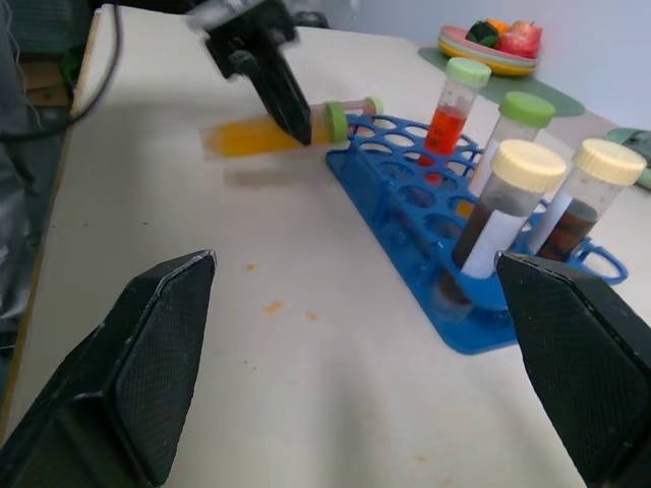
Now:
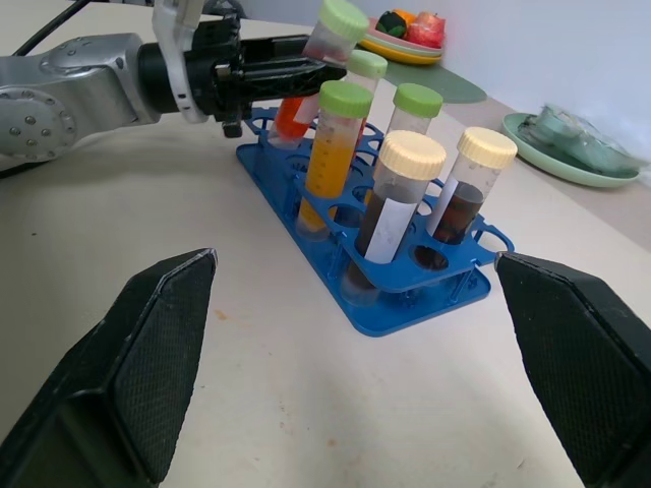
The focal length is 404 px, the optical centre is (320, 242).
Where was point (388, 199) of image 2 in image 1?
[495, 211]
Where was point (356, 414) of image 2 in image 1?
[447, 434]
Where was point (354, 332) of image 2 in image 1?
[443, 348]
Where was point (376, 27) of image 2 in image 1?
[466, 37]
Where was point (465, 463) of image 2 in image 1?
out of view
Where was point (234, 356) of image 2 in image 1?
[322, 359]
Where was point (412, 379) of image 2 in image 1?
[507, 405]
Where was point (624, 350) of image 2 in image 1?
on the gripper
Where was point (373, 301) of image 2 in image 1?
[464, 317]
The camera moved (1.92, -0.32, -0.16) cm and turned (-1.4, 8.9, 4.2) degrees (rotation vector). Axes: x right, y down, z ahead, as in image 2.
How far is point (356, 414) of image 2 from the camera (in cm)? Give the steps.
Same point in image 1: (447, 434)
Lens distortion: small
Without the rotation = (447, 434) rotated by (1.4, -8.9, -4.2) degrees = (392, 408)
Parallax in x = 392 - 356 = 36 px
Pixels from centre = 392 - 320 = 72 px
Depth = (focal length · move right - pixels from centre · move ahead) / parallax = (404 · 1.92 - 72 · (-0.16)) / 36 = (775.68 - (-11.52)) / 36 = 787.2 / 36 = 21.9 cm
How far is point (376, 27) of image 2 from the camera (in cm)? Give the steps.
Same point in image 1: (466, 37)
Lens distortion: small
Without the rotation = (466, 37) rotated by (1.4, -8.9, -4.2) degrees = (385, 25)
Parallax in x = 385 - 376 = 9 px, too small to triangulate
Estimated depth ≈ 80.9 cm
